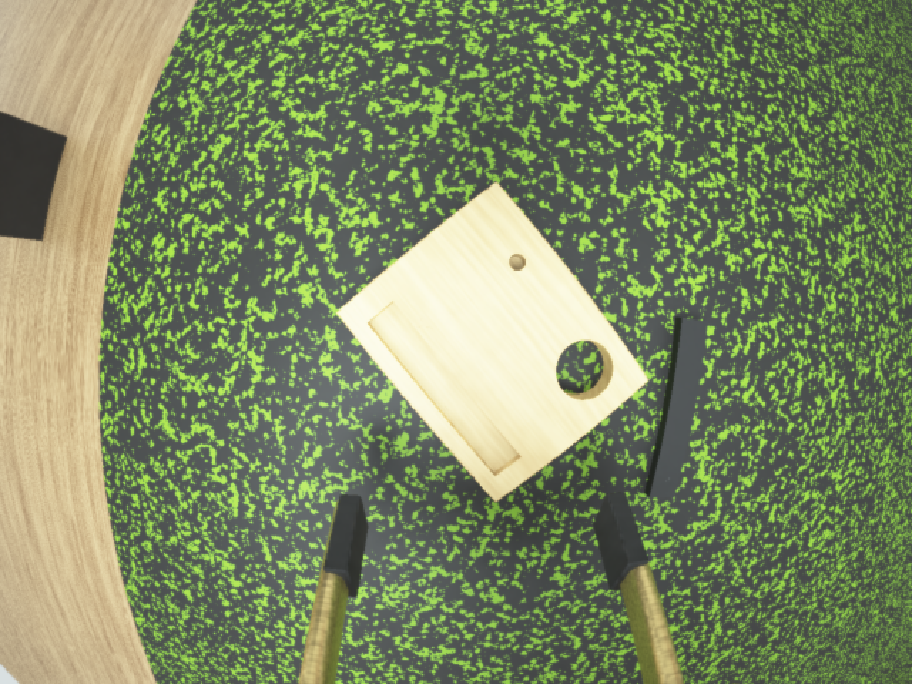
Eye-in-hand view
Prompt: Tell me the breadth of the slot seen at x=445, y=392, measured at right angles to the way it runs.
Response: 1 cm

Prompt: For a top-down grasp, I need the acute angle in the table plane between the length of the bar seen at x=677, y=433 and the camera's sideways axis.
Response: 84 degrees

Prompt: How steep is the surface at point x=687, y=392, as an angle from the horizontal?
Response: 0 degrees

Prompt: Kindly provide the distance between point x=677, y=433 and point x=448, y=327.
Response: 8 cm

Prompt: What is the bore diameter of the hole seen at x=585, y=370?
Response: 2 cm

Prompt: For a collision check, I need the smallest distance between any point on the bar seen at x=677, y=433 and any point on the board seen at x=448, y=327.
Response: 1 cm

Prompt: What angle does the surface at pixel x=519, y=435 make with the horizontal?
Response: 0 degrees

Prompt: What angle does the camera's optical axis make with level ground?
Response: 85 degrees

